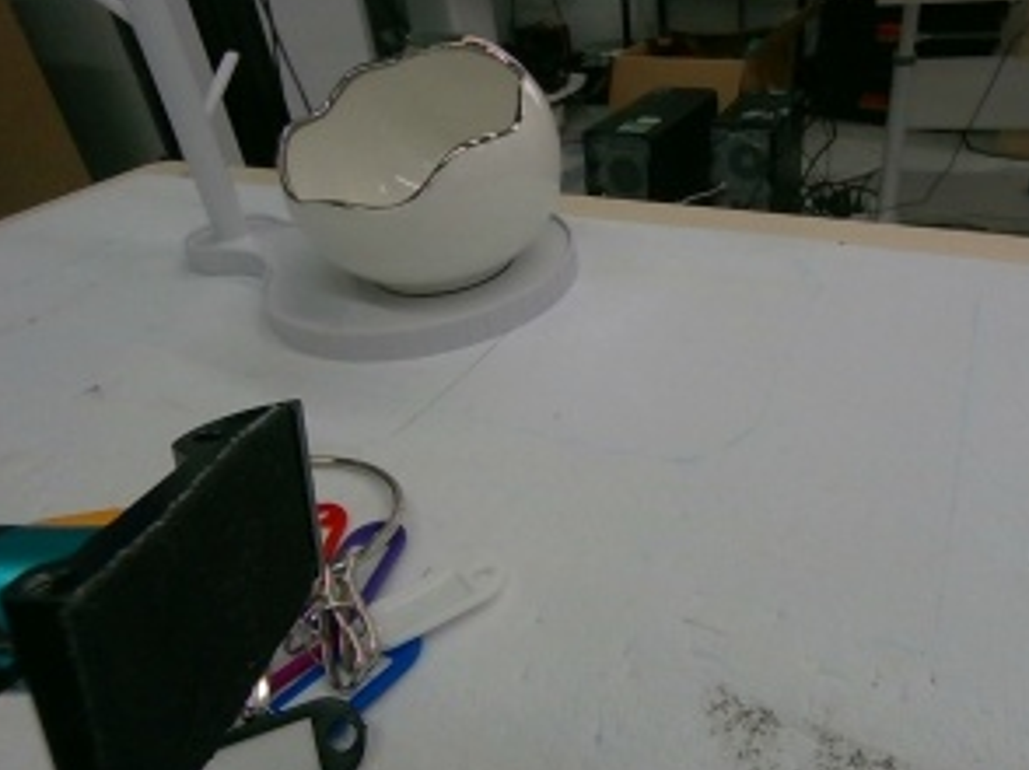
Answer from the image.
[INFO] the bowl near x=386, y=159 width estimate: 125 mm
